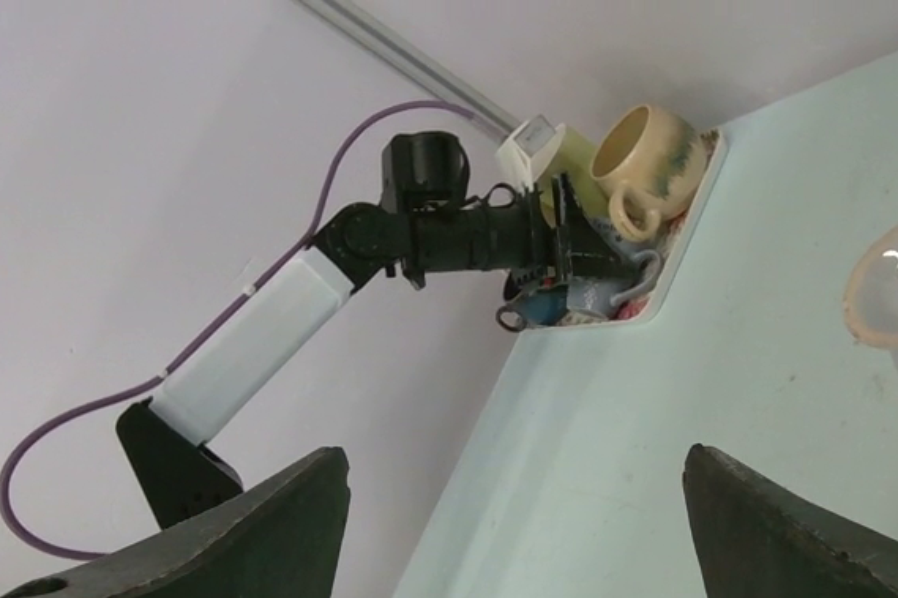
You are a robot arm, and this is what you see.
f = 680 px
If the image were rotated a full 360 degrees, which side would the tan cup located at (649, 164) be on, left or right?
A) left B) right

B

Where, right or left, would the tan cup be in a top-bottom flipped copy of the picture?
A) right B) left

A

